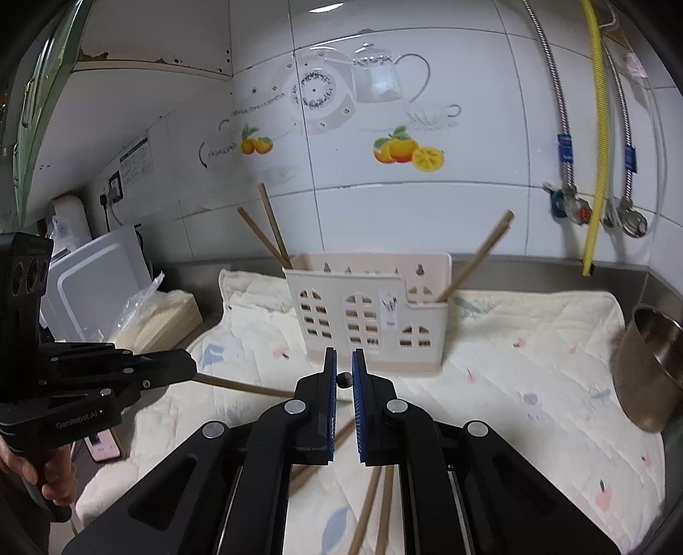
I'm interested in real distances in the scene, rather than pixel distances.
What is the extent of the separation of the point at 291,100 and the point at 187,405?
483 millimetres

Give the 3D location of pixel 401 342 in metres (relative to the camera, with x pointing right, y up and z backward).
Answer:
(0.071, -0.061, -0.300)

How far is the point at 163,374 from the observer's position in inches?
5.15

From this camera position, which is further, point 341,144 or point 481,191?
point 341,144

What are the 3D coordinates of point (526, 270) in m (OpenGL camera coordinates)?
(0.279, 0.030, -0.322)

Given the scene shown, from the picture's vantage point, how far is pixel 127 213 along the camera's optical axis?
0.553 m

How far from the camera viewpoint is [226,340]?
1.364ft

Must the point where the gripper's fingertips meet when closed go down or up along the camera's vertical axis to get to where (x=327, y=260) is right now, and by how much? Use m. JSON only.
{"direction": "up", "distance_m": 0.076}

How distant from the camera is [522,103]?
9.10 inches

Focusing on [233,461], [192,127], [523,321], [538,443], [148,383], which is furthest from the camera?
[192,127]

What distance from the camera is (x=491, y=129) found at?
0.884 feet

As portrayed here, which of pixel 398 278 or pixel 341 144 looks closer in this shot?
pixel 398 278

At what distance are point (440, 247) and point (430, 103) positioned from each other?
0.218m

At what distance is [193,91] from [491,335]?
66.9 centimetres

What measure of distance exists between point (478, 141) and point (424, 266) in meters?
0.200

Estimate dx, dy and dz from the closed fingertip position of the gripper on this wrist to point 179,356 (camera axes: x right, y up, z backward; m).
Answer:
(-0.108, -0.007, -0.017)

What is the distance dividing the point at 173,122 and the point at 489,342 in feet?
2.375

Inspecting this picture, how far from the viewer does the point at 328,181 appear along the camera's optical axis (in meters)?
0.380

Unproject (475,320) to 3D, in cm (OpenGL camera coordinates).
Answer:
(20.5, -4.6, -36.2)

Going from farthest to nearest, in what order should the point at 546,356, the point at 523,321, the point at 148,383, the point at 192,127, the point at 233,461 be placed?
the point at 192,127 → the point at 523,321 → the point at 546,356 → the point at 148,383 → the point at 233,461

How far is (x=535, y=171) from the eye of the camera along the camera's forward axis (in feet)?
0.895

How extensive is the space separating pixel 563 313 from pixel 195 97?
764 mm

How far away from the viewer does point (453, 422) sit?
0.242 m

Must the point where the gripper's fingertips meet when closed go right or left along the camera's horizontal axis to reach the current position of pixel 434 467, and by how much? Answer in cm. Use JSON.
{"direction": "right", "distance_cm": 2.2}

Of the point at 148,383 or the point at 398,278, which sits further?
the point at 398,278

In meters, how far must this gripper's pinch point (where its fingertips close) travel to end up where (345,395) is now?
0.200

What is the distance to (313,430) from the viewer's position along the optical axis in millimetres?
72
